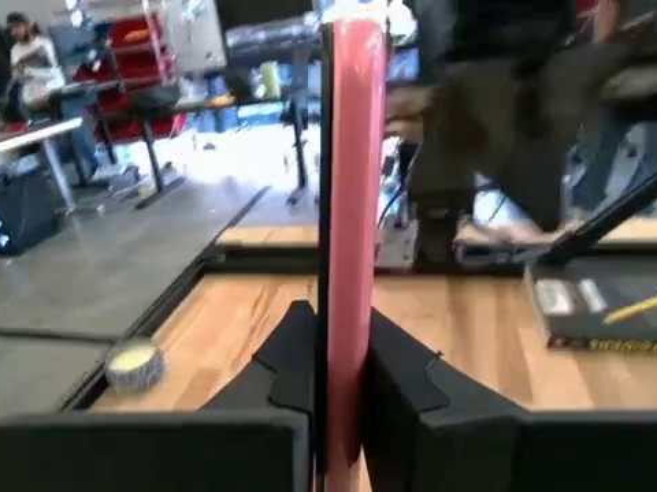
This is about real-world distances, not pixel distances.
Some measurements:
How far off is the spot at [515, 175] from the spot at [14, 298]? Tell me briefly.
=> approx 319.7 cm
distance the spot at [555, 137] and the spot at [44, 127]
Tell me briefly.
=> Looks like 421.8 cm.
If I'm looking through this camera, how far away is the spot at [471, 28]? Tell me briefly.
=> Roughly 19.9 cm from the viewpoint.
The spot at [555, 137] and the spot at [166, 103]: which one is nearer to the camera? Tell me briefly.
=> Should be the spot at [555, 137].
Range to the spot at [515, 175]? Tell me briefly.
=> Depth: 19.1 cm.
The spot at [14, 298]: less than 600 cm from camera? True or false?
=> True
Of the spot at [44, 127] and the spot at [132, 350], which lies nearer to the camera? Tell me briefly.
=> Should be the spot at [132, 350].
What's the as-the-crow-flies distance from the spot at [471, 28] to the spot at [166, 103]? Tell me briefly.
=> approx 420.4 cm
